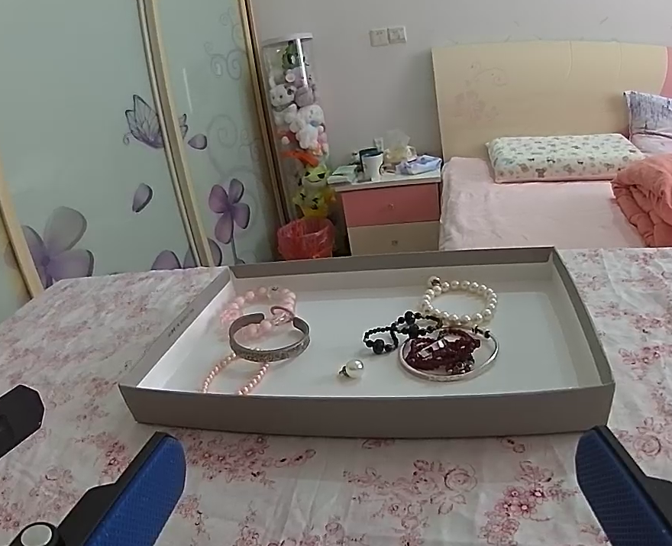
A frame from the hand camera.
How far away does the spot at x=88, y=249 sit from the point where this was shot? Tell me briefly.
Relative to the camera, the spot at x=88, y=249 sits at a depth of 122.6 cm.

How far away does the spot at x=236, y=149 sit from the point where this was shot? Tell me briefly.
Relative to the camera, the spot at x=236, y=149 sits at a depth of 208.9 cm.

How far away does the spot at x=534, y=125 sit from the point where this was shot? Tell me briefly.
Relative to the camera, the spot at x=534, y=125 sits at a depth of 201.3 cm.

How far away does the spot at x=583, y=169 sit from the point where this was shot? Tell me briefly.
Relative to the camera, the spot at x=583, y=169 sits at a depth of 163.2 cm.

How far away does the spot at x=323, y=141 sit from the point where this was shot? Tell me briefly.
Relative to the camera, the spot at x=323, y=141 sits at a depth of 223.6 cm.

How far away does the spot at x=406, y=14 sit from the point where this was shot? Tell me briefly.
Relative to the camera, the spot at x=406, y=14 sits at a depth of 202.0 cm.

